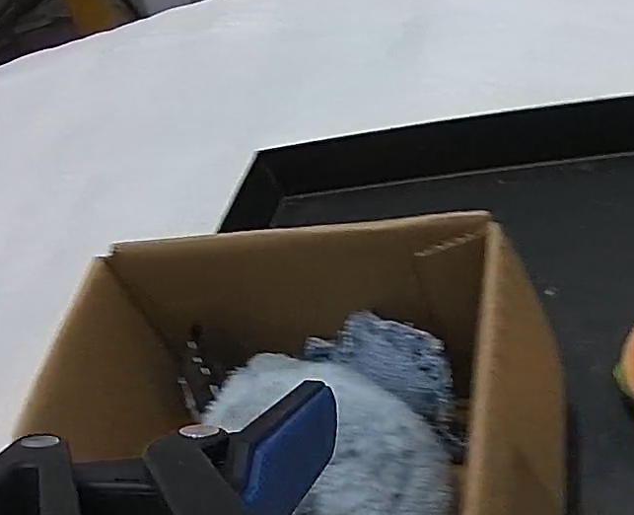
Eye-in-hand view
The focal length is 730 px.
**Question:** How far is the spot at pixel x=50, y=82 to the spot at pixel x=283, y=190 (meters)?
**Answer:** They're about 0.442 m apart.

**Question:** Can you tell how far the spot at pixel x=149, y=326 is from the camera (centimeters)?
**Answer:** Estimated at 27.9 cm.

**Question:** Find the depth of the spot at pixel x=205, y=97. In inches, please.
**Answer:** Its depth is about 22.2 in.

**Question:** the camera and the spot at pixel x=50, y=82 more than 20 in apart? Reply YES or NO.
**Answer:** YES

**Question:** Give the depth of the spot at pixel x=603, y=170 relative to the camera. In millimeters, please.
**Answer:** It's about 332 mm away.

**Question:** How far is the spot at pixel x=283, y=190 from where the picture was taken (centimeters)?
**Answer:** 41.5 cm.

